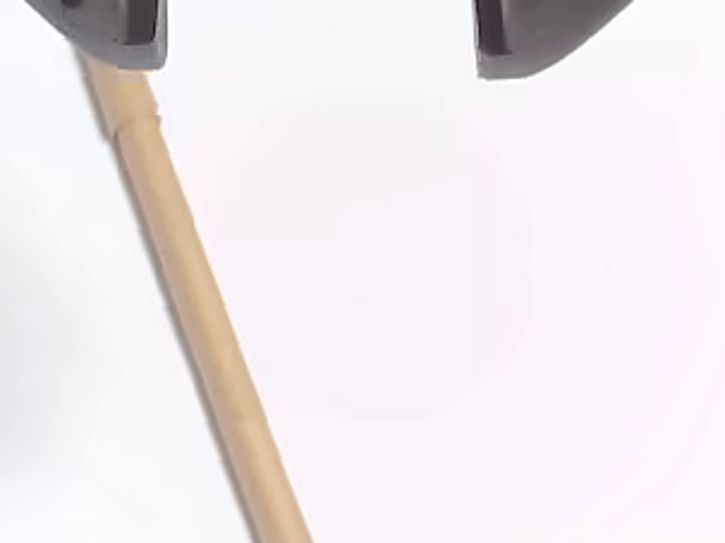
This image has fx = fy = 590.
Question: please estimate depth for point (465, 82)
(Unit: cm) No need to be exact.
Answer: Somewhere near 27 centimetres.

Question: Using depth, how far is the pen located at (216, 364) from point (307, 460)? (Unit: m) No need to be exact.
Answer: Somewhere around 0.05 metres.

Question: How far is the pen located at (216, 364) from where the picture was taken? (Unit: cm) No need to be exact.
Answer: I'd estimate 21 centimetres.

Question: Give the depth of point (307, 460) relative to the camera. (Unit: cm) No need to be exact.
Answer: That's 22 centimetres.

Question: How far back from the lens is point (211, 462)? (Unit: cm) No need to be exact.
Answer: Depth: 21 centimetres.

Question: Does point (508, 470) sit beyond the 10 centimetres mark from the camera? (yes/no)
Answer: yes

